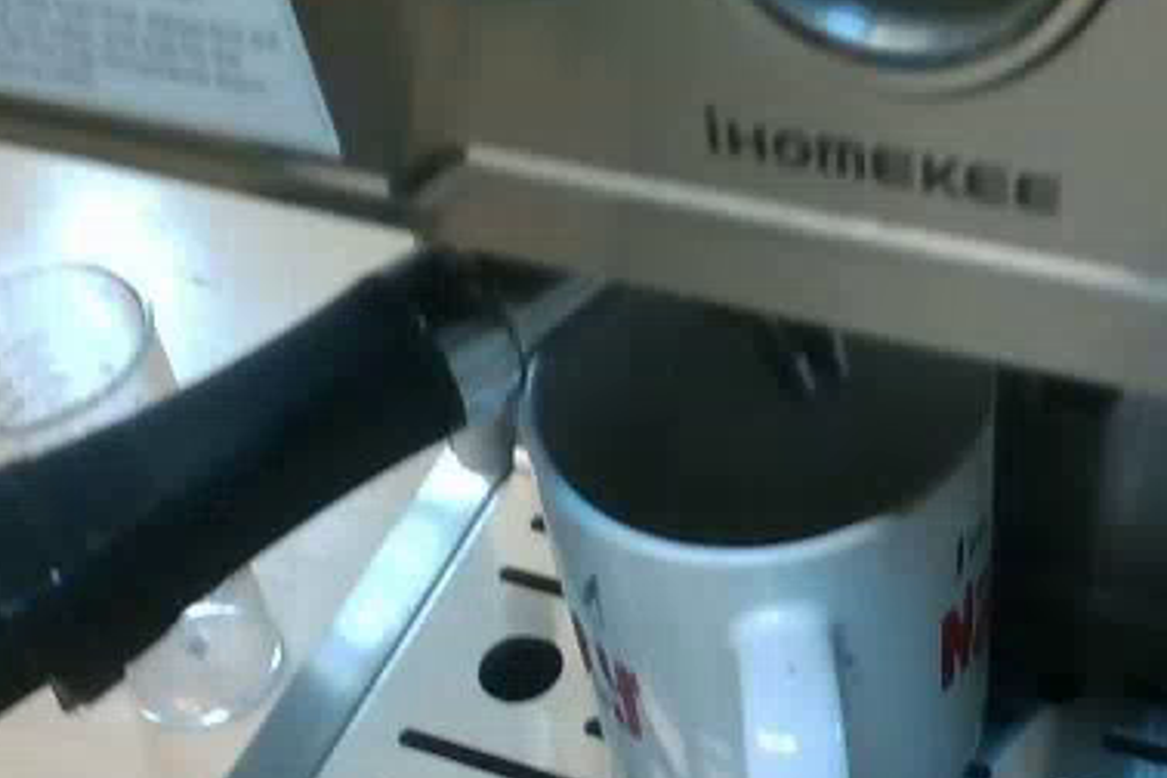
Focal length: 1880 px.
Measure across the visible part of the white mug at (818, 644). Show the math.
Real span ≈ 7.7 cm
Edges: (576, 636), (987, 651)
Span in the image = √((987 - 576)² + (651 - 636)²) = 411 px
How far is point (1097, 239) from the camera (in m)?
0.193
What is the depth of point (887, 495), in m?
0.308
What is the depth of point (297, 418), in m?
0.260
